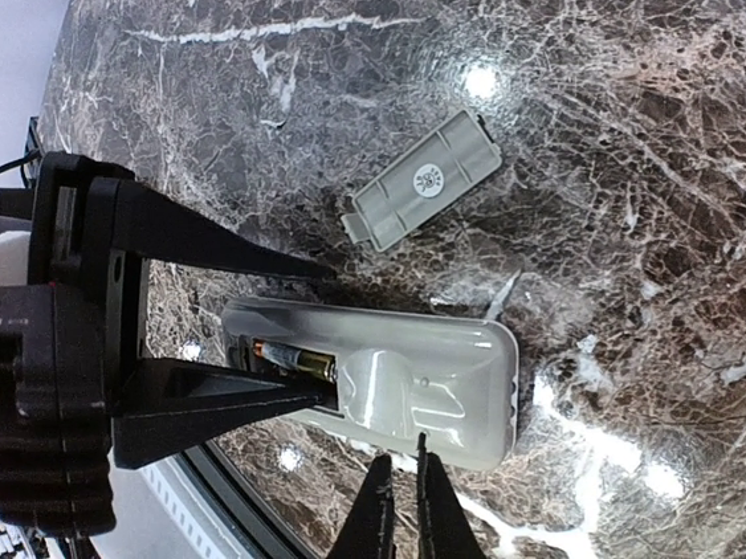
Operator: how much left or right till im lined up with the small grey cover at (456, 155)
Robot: 0.6 inches right
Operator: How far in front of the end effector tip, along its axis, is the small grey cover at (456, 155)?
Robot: 3.2 inches
